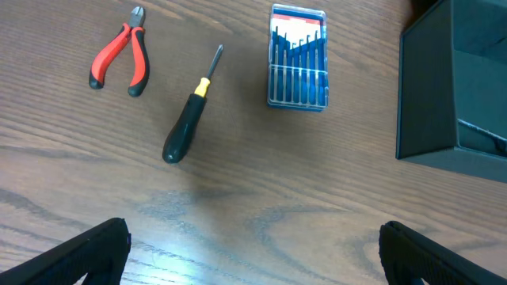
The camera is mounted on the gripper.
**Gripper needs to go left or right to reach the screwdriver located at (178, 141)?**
left

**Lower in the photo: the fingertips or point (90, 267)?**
point (90, 267)

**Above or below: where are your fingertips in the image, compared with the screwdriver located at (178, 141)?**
below

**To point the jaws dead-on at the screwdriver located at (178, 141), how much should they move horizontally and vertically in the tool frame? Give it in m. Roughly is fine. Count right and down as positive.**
(-0.08, 0.04)

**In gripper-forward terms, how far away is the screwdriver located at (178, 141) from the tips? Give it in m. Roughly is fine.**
0.16

